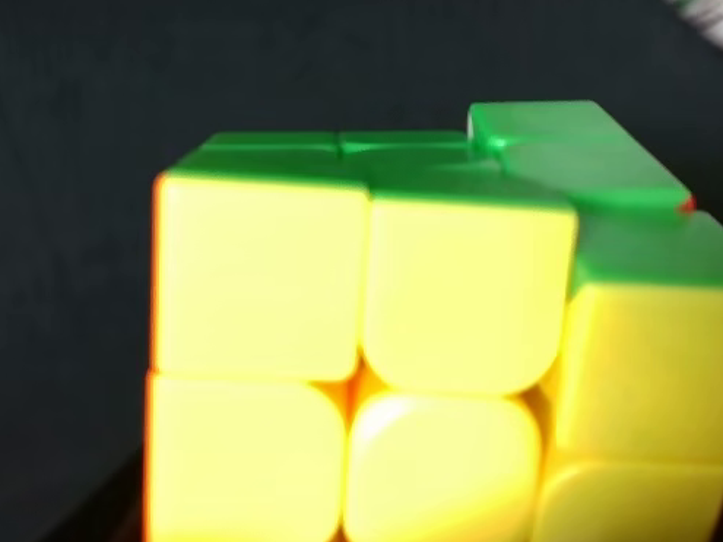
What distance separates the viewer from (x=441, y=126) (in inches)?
10.99

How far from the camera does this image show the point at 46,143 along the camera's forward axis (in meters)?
0.275

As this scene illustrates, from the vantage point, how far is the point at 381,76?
278 mm

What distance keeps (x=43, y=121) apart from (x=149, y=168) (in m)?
0.035

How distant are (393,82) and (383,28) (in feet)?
0.055

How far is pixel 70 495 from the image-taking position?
28.5 cm

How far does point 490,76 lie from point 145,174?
11.2 centimetres

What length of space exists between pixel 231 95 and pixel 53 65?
0.054 metres

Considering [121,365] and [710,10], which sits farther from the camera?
[121,365]

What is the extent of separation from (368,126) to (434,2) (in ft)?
0.142

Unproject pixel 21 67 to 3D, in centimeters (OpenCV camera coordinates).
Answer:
(-10.4, -6.2, 27.3)

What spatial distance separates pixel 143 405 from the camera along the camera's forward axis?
0.284m

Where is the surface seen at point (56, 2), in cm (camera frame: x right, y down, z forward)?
(-9.3, -8.2, 27.2)

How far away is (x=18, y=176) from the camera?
0.906ft

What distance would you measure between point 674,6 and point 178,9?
154mm

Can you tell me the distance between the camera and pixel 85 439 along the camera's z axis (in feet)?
0.932

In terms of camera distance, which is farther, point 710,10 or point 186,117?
point 186,117

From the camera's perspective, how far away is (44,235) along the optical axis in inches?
10.94

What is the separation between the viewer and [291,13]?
0.902 ft

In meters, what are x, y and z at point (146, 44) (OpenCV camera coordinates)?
(-0.066, -0.070, 0.274)

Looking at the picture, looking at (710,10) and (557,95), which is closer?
(710,10)
